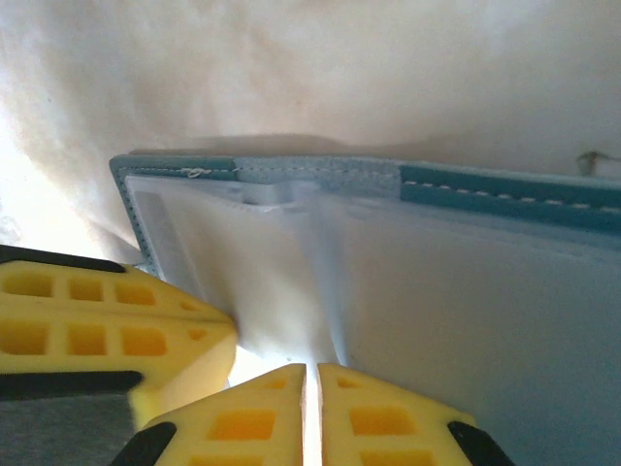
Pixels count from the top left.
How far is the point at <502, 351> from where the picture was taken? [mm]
62
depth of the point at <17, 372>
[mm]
67
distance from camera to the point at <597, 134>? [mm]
50
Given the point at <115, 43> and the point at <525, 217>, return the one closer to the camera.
point at <525, 217>
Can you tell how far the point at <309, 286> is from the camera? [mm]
85
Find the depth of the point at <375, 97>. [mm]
66
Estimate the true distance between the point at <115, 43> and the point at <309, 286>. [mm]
82
